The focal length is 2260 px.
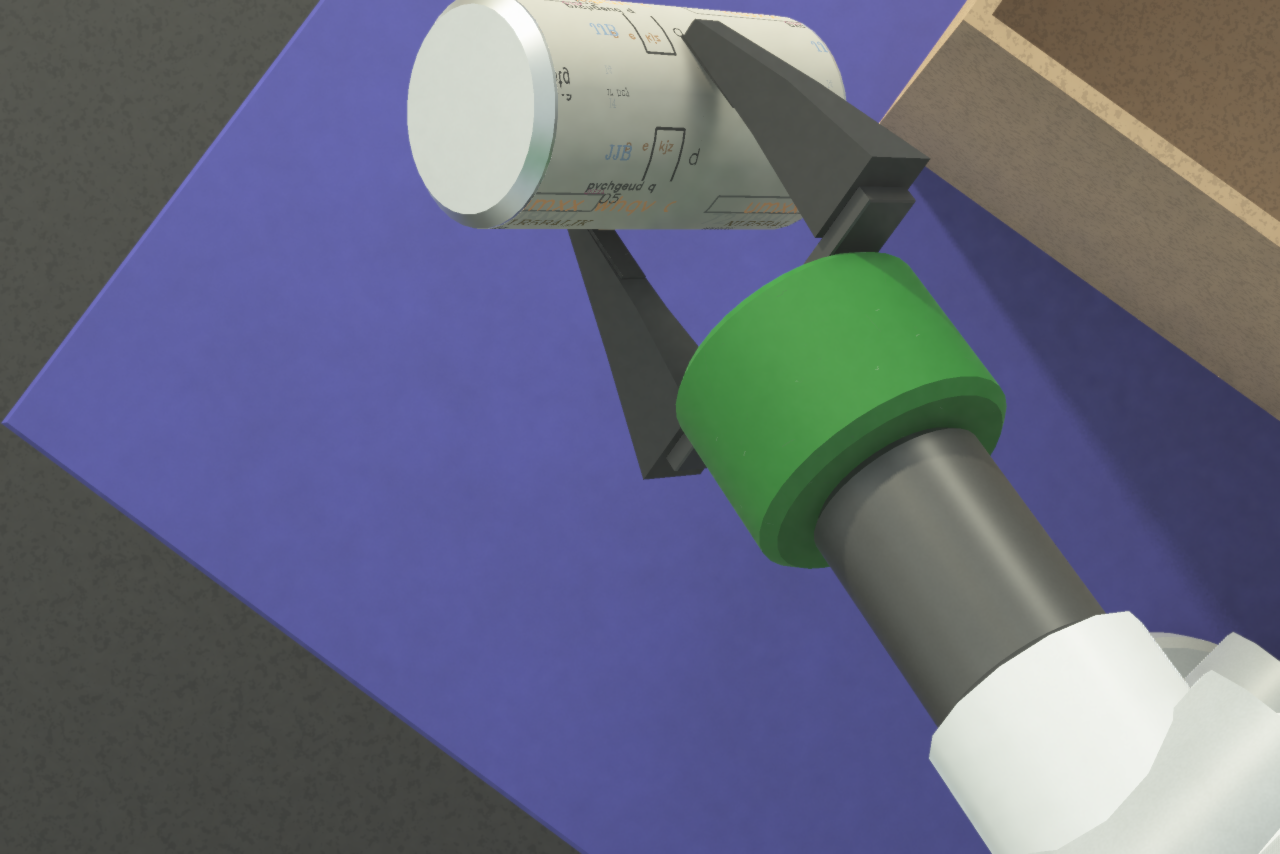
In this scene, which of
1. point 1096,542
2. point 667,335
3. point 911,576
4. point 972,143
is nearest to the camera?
point 911,576

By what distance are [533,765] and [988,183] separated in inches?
11.65

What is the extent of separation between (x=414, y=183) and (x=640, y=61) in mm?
310

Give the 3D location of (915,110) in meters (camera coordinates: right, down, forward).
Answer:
(0.104, -0.120, 0.856)

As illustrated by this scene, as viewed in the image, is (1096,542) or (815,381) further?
(1096,542)

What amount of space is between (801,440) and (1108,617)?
0.288ft

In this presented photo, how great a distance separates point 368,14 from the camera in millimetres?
926

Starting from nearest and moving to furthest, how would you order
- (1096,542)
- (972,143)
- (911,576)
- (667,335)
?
(911,576), (667,335), (972,143), (1096,542)

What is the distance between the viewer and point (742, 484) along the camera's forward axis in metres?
0.591

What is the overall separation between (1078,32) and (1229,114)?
2.78 inches

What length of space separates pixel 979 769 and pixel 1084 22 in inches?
18.53

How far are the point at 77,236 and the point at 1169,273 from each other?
3.569 feet

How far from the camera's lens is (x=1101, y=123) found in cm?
71.5

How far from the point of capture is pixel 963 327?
92.9 cm

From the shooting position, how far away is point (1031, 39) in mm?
929

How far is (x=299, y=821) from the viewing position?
5.613 feet

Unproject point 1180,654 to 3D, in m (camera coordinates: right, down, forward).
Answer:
(0.213, 0.090, 0.892)

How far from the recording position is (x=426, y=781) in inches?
67.47

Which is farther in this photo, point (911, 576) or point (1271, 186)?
point (1271, 186)

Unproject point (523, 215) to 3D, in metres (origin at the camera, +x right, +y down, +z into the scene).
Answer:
(-0.032, -0.058, 0.624)

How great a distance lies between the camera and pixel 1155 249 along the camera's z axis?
0.812 m

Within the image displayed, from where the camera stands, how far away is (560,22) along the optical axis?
0.618 meters
